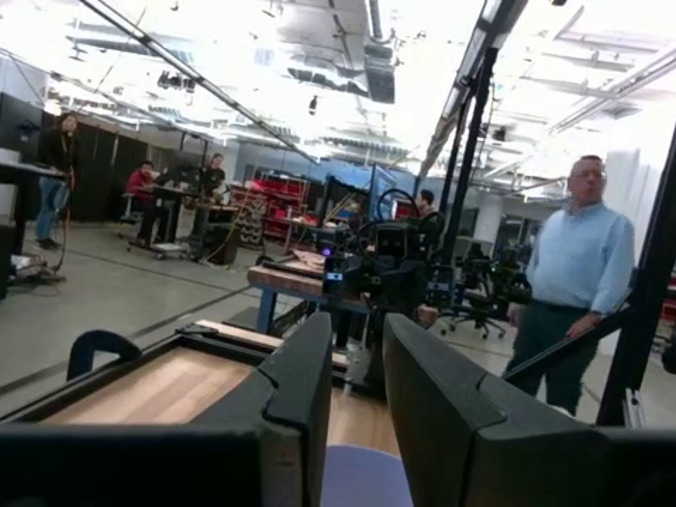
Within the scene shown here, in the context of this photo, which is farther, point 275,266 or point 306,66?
point 306,66

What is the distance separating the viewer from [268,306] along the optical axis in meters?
1.949

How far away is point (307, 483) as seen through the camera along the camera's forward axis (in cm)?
6.7

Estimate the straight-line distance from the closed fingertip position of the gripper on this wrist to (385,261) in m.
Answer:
0.575

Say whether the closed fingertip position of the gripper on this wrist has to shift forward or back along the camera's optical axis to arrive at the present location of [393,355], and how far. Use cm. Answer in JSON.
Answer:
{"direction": "back", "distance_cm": 1.9}

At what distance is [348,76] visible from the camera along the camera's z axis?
5.404 metres

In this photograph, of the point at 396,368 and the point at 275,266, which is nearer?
the point at 396,368

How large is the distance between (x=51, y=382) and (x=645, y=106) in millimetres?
5516

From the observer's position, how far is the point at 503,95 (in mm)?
5120

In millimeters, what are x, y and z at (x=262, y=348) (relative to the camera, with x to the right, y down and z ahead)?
(-143, 180, 859)

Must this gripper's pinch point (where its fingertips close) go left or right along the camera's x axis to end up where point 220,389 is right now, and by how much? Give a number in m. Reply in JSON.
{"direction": "left", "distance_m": 0.180}

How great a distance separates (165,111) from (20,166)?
243.8 cm

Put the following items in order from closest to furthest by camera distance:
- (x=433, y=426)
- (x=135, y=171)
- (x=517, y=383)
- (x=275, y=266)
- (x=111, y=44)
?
(x=433, y=426) → (x=517, y=383) → (x=275, y=266) → (x=111, y=44) → (x=135, y=171)

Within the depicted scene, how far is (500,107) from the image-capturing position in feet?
17.034

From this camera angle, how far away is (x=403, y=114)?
18.145 feet

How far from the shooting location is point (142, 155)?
585.4 cm

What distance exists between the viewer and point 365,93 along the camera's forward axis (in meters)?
5.361

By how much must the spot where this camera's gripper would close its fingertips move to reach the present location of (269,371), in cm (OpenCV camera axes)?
(-1.8, -0.1, -3.5)

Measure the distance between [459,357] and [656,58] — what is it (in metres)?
5.391

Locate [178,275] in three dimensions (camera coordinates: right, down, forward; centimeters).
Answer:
(-184.2, 25.3, 519.0)

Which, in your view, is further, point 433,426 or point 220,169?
point 220,169

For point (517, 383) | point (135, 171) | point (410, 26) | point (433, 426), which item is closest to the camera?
point (433, 426)

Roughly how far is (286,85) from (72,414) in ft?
18.403

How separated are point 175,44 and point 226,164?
1.513 metres

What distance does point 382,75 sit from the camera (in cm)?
512.4

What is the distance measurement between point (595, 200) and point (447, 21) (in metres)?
2.741

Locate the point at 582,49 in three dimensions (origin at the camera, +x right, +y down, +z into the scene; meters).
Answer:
(2.304, -1.920, 4.360)
